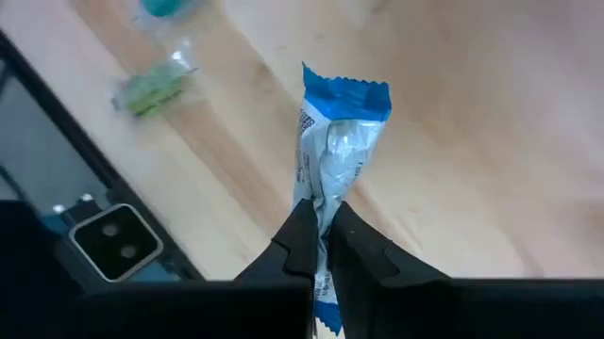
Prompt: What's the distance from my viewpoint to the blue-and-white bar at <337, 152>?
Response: Roughly 8.9 centimeters.

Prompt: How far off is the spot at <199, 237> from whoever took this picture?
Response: Roughly 21.5 centimeters.

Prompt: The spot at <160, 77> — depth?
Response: Roughly 18.5 centimeters.

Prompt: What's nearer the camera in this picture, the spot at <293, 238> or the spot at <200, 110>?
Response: The spot at <293, 238>.

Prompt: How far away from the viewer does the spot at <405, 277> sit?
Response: Roughly 5.9 centimeters.

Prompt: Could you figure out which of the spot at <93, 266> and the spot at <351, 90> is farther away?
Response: The spot at <93, 266>.

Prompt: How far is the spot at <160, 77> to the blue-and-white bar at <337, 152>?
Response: Roughly 14.4 centimeters.

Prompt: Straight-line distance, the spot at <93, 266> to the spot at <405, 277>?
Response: Roughly 18.9 centimeters.

